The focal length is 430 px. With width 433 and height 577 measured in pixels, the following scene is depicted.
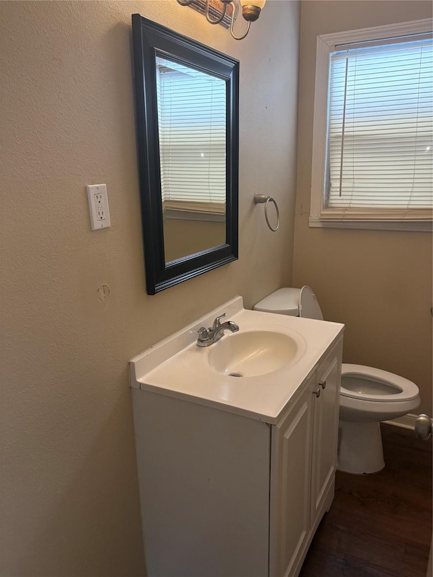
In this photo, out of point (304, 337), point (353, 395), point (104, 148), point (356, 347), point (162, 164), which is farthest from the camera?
point (356, 347)

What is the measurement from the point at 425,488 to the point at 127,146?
2022mm

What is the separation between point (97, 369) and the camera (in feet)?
4.01

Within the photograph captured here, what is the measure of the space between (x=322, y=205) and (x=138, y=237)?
1.47 m

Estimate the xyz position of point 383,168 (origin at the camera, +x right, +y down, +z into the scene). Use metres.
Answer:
(0.89, -0.64, 2.30)

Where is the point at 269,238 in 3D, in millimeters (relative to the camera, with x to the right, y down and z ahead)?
(273, -258, 2236)

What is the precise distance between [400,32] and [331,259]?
3.84ft

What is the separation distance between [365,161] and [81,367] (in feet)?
6.17

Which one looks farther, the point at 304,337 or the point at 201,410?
the point at 304,337

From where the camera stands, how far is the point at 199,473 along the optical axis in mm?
1317

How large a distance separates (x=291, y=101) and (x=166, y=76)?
3.91 feet

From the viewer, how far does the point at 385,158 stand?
2.29 m

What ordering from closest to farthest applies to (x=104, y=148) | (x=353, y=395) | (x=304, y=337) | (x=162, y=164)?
(x=104, y=148) → (x=162, y=164) → (x=304, y=337) → (x=353, y=395)

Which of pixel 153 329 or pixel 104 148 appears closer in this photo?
pixel 104 148

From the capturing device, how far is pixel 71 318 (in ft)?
3.66

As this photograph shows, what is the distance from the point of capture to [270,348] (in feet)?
5.66

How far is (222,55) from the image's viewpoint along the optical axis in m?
1.55

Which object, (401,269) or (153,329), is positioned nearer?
(153,329)

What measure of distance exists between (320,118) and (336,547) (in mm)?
2078

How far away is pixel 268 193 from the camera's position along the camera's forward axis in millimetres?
2137

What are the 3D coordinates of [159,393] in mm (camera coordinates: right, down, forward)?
(-172, 316, 1311)

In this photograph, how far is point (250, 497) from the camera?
1.24 meters

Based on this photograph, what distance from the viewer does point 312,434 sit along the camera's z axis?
1521 millimetres
